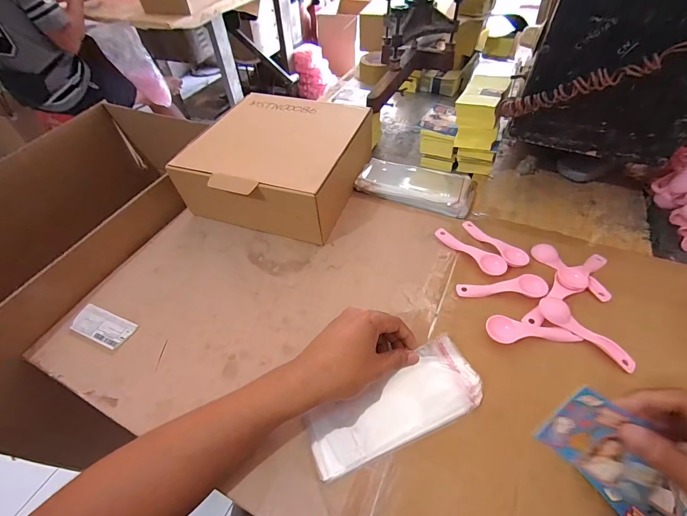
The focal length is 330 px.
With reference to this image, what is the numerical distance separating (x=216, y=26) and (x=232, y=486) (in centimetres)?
233.5

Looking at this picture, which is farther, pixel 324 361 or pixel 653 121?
pixel 653 121

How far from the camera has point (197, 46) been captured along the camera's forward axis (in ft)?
6.519

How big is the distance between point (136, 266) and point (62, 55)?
1.728 m

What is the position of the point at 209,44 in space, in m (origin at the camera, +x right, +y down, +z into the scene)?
(-0.816, -1.299, 1.990)

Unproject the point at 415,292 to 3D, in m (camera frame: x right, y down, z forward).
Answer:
(0.099, 0.048, 0.448)

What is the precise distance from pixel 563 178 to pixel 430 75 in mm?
443

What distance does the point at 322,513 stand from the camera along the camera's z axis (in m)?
0.302

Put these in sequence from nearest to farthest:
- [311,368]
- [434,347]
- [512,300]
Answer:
[311,368] → [434,347] → [512,300]

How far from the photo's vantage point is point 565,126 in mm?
458

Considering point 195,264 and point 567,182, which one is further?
point 567,182

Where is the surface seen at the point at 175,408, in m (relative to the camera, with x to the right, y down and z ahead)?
(-0.193, 0.172, 0.375)

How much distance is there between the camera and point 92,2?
63.17 inches

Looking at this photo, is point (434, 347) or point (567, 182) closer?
point (434, 347)

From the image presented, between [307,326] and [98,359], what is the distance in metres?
0.266

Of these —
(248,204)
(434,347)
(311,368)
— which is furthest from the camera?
(248,204)

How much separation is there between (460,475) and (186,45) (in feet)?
8.182

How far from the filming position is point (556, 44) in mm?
402

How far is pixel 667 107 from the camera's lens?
397mm

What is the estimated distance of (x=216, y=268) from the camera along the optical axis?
499 mm

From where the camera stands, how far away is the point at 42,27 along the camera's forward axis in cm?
142.4

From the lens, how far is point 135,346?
423 millimetres

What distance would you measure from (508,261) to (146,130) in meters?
0.942
